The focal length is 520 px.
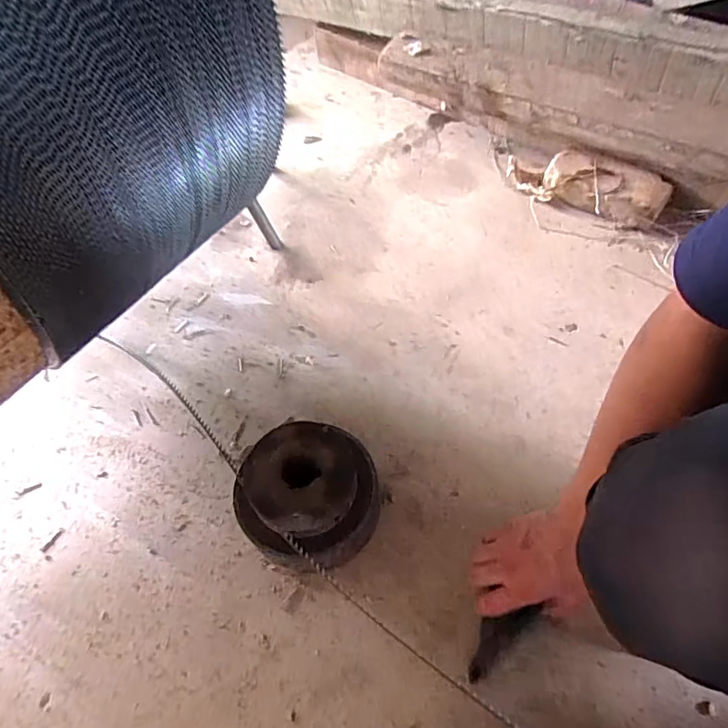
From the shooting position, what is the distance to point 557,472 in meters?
0.646

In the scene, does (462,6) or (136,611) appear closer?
(136,611)

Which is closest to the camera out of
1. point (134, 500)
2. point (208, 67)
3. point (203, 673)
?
point (208, 67)

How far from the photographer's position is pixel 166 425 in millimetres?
721

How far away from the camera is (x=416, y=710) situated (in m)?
0.514

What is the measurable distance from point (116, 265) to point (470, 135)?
0.839 metres

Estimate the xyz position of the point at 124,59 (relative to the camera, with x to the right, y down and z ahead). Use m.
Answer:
(-0.177, -0.225, 0.403)

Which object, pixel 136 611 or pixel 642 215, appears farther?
pixel 642 215

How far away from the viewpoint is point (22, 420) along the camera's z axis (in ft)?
2.447

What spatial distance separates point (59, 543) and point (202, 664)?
23.4 cm

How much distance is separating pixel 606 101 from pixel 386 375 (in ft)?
2.018

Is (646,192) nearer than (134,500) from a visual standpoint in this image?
No

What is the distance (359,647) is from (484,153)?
905 millimetres

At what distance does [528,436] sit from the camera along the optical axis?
679mm

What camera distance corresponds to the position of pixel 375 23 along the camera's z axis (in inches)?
43.09

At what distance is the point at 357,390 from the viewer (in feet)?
2.412

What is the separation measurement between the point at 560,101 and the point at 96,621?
3.352 feet

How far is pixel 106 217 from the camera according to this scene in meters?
0.448

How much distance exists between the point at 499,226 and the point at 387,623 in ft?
2.184

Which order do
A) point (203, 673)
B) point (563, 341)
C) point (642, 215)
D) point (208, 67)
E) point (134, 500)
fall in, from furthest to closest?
1. point (642, 215)
2. point (563, 341)
3. point (134, 500)
4. point (203, 673)
5. point (208, 67)

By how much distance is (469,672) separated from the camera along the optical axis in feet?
1.715

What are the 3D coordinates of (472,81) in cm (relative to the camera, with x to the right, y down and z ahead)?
(19.2, -50.0, 93.6)

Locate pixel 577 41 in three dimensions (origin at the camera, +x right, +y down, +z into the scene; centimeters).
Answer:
(36.3, -54.6, 89.3)
